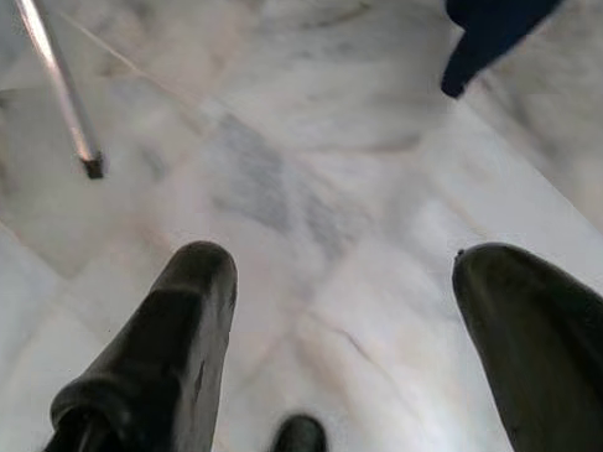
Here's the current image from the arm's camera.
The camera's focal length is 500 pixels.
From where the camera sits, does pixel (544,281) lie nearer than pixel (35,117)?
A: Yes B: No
A
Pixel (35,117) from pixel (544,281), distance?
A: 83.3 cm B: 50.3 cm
A
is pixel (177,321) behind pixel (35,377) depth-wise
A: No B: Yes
A
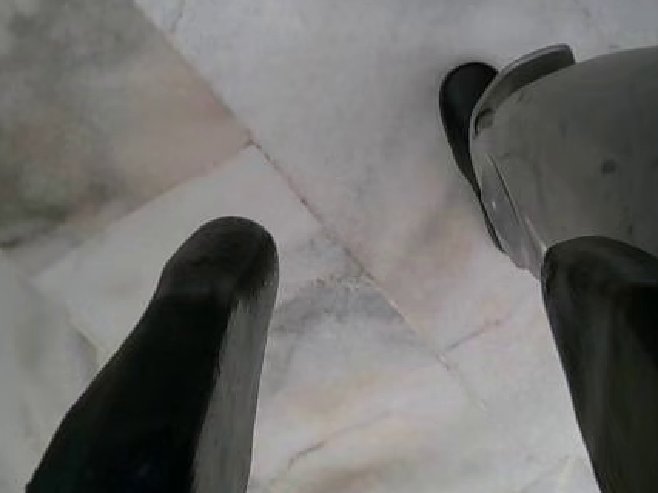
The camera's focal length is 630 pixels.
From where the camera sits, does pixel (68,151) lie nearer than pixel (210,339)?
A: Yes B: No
B
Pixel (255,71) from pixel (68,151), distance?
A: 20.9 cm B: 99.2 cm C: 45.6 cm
A
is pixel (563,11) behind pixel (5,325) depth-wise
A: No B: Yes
A
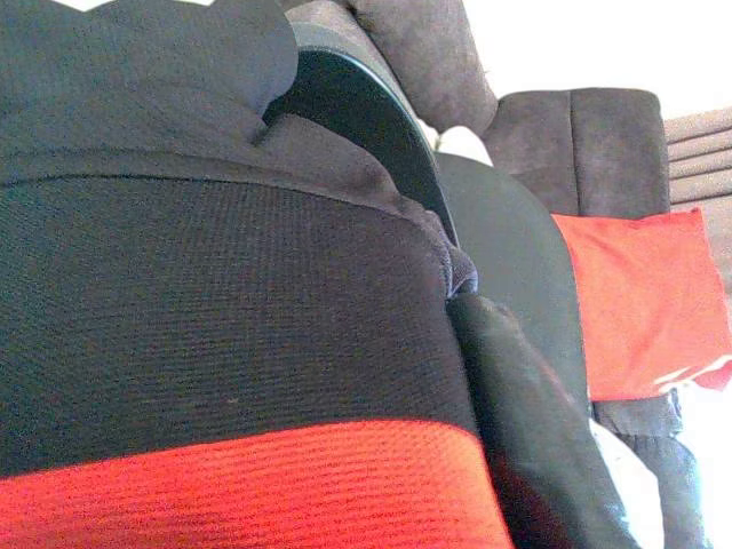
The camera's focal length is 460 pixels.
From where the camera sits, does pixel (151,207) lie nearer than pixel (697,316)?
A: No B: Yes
B
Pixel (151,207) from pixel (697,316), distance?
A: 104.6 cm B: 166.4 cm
A
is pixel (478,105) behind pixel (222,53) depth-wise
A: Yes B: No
A
